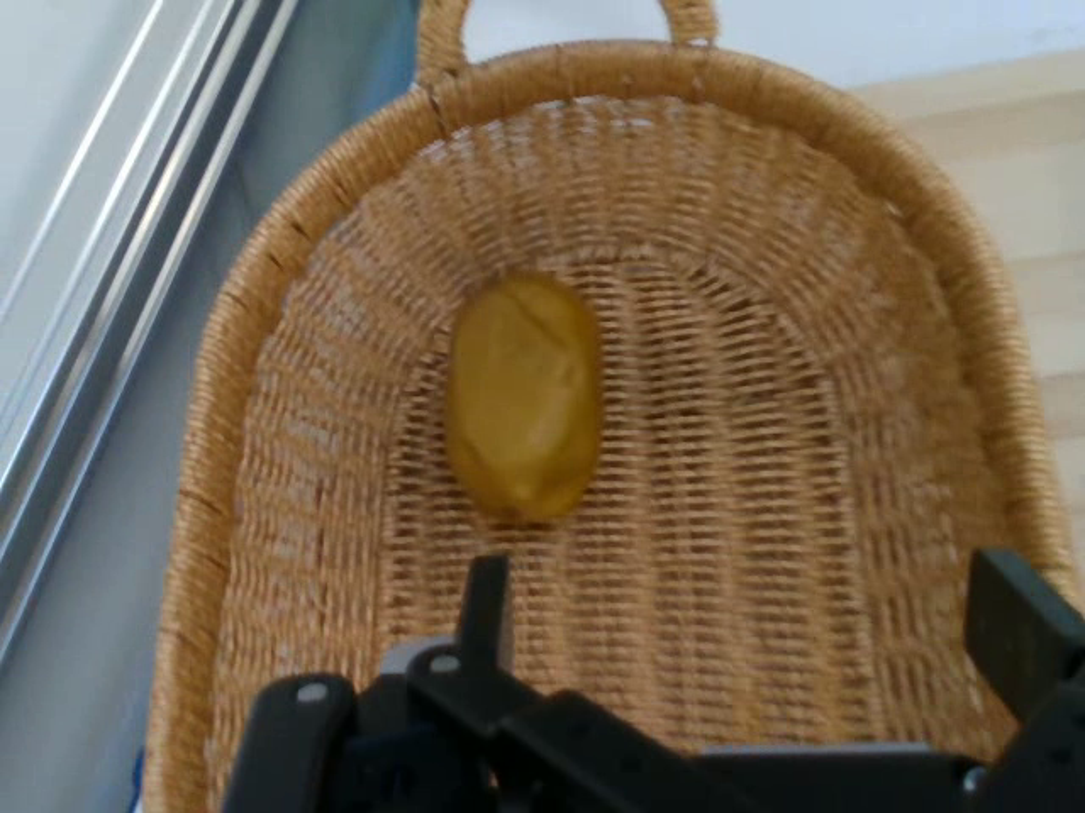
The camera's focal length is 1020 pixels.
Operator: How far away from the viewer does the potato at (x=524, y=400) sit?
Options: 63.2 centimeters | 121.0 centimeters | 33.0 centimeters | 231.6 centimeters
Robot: 33.0 centimeters
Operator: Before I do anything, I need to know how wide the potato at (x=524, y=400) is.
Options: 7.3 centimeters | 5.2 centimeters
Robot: 5.2 centimeters
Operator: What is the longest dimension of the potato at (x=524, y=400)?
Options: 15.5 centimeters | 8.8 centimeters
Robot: 8.8 centimeters
